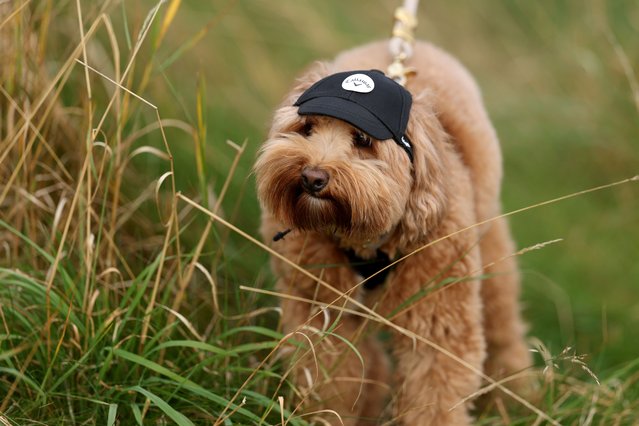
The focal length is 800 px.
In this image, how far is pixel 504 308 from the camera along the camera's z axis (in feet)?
12.7

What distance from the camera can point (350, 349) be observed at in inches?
125

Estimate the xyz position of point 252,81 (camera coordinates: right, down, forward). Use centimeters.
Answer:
(-45, -88, 538)

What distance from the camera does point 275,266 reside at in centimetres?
333

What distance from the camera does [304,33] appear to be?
5867 mm

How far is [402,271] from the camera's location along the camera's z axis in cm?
307

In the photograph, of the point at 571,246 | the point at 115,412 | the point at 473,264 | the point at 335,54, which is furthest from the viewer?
the point at 335,54

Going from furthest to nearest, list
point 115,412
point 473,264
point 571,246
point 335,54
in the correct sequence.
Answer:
point 335,54
point 571,246
point 473,264
point 115,412

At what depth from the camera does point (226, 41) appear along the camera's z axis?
543 centimetres

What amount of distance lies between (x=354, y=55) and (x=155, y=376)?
173cm

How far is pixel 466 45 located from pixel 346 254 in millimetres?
4339

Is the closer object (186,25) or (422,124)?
(422,124)

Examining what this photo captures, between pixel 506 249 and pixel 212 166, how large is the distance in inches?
62.0

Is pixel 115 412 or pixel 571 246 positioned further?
pixel 571 246

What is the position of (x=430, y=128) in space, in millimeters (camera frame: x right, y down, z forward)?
(405, -308, 2926)

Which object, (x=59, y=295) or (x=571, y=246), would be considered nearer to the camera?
(x=59, y=295)

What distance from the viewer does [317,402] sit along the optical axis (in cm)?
318

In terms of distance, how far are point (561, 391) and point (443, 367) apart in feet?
1.96

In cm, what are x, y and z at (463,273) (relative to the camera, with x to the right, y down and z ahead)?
(55, 23, 308)

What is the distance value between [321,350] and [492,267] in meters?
0.96

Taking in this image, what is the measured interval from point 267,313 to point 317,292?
0.66 m

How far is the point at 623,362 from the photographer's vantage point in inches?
156

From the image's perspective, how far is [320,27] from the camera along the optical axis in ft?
19.5
